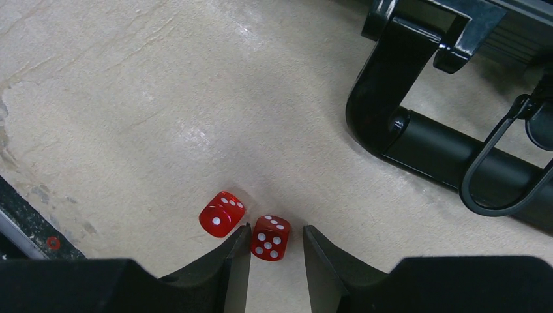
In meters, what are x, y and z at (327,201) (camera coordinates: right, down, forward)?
(0.024, 0.022, 0.150)

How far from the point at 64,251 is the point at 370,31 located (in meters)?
0.220

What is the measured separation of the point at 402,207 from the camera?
0.145 metres

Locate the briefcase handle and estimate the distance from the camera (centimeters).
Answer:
(424, 141), 11.5 centimeters

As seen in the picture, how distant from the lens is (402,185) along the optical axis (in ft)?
0.469

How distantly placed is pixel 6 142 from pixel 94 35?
0.089 metres

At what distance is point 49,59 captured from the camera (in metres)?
0.156

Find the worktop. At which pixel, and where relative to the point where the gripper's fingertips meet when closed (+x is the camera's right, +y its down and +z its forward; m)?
(117,98), offset (-0.088, -0.070, 0.009)

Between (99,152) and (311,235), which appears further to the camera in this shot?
(99,152)

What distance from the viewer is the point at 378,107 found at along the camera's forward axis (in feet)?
0.363

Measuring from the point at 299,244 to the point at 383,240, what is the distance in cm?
4.5

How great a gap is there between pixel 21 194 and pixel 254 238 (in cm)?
15.3

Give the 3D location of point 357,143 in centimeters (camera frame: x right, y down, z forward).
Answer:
(3.8, -0.8, 14.2)

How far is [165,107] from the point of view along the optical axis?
0.499 ft

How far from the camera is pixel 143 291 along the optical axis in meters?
0.041

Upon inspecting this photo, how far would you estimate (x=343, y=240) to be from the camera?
0.501 feet

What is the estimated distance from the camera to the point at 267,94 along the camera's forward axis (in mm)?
144

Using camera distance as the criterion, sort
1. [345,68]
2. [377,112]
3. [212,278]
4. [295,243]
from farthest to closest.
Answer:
[295,243], [345,68], [377,112], [212,278]

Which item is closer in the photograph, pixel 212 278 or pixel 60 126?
pixel 212 278
